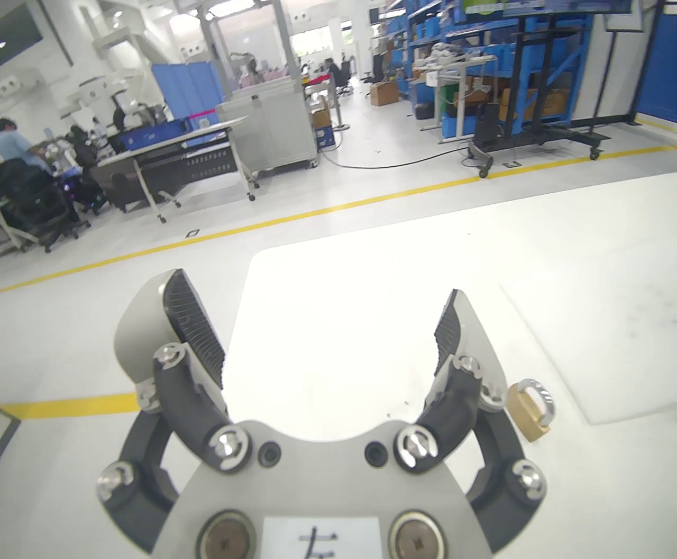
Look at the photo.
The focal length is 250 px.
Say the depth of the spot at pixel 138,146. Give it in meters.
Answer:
2.313 meters
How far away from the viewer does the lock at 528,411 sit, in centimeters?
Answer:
21.6 centimeters
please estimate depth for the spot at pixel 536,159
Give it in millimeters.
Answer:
2017 millimeters
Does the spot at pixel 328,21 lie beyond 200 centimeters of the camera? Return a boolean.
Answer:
true
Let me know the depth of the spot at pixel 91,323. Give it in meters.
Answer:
1.677 meters
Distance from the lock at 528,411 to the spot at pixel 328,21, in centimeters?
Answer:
750.8 centimeters
